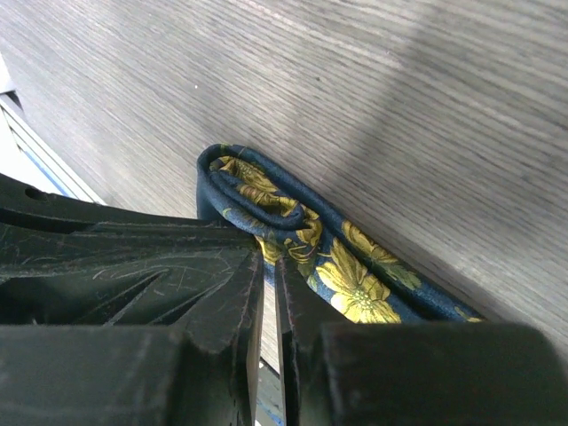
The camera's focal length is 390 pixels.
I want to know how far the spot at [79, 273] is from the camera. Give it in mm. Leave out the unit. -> 125
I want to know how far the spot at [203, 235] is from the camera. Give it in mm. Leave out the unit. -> 142
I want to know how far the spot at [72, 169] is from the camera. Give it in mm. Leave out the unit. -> 376
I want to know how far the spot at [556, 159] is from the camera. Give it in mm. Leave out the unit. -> 88
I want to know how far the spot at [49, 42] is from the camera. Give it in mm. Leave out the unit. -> 258
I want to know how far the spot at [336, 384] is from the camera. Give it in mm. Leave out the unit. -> 33
